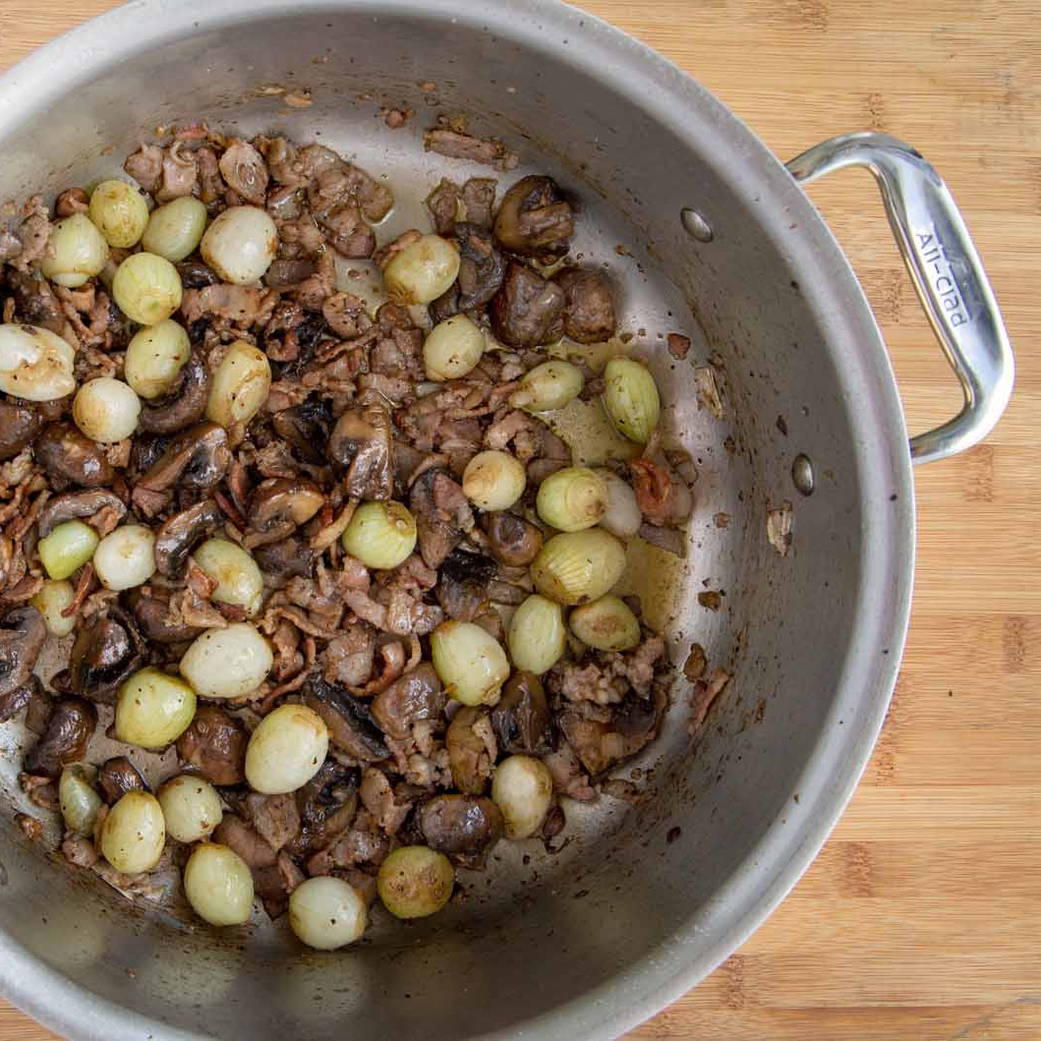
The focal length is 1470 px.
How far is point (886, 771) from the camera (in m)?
0.505
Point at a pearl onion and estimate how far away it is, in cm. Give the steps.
Location: (286, 750)
Opposite edges: (257, 790), (314, 713)
Size in pixels = √((314 − 257)² + (790 − 713)²) = 96 px
True size ≈ 3.1 cm
Depth = focal length × true size ÷ size in pixels = 1470 × 3.1 ÷ 96 = 47.5 cm
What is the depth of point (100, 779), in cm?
48.4
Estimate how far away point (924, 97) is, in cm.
50.3
